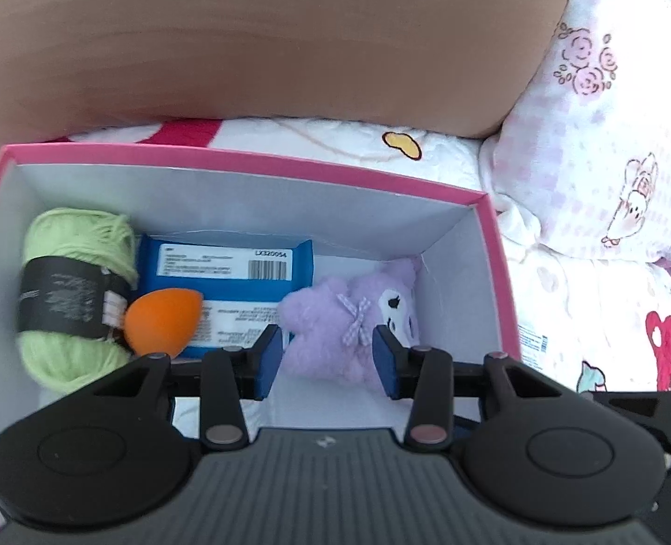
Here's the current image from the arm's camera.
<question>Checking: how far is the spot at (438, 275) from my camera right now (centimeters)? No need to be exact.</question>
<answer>21 cm</answer>
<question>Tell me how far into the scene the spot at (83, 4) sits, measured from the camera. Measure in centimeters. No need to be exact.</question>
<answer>13 cm</answer>
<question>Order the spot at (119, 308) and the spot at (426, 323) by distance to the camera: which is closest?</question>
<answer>The spot at (119, 308)</answer>
